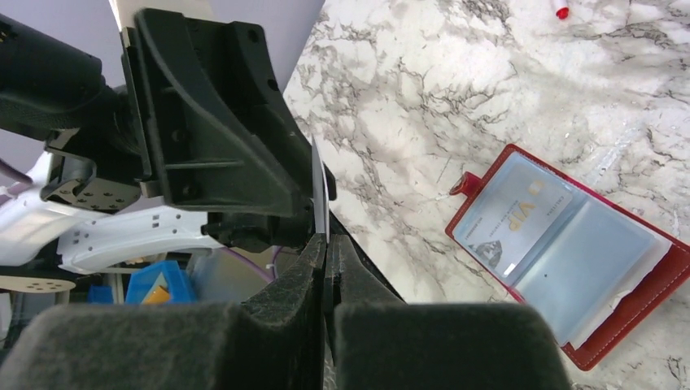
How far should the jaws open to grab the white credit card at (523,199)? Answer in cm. Width-wise, the white credit card at (523,199) comes in at 6.2 centimetres.
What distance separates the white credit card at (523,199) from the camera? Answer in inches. The white credit card at (523,199) has a depth from the camera of 11.4 inches.
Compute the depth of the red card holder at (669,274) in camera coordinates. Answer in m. The z-distance from the camera to the red card holder at (669,274) is 0.210 metres.
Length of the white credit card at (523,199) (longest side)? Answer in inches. Tip to tip, the white credit card at (523,199) measures about 3.7 inches.
